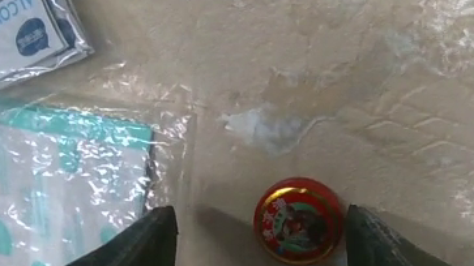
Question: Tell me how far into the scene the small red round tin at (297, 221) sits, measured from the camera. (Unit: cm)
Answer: 14.8 cm.

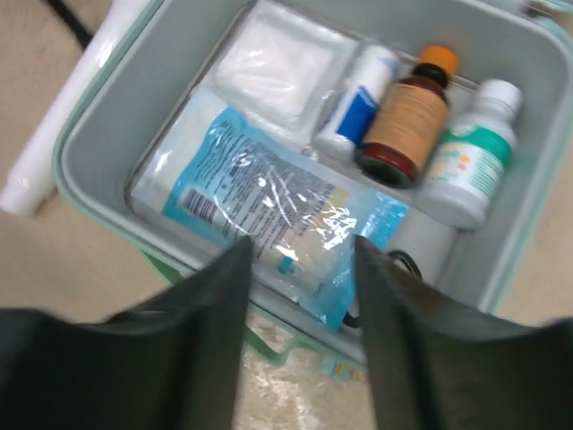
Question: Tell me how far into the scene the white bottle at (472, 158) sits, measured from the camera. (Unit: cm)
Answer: 24.1 cm.

